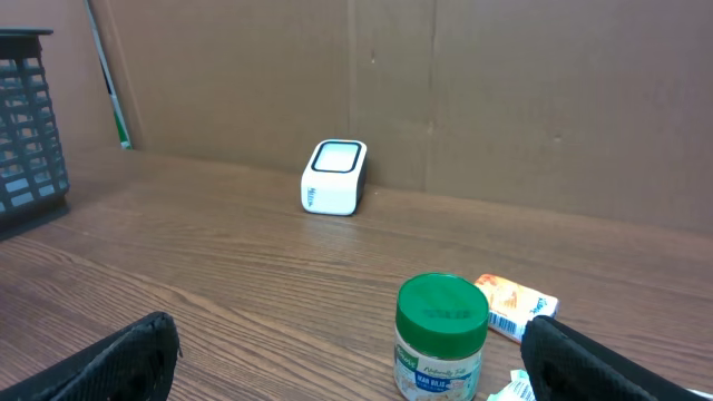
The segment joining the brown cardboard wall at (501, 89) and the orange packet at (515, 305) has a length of 33 centimetres.
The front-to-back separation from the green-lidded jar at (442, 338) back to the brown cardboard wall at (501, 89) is 29 centimetres.
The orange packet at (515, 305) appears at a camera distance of 34 centimetres.
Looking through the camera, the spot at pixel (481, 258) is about 45 centimetres away.
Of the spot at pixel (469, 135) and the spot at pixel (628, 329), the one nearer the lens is the spot at pixel (628, 329).
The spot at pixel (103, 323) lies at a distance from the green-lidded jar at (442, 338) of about 34 centimetres.
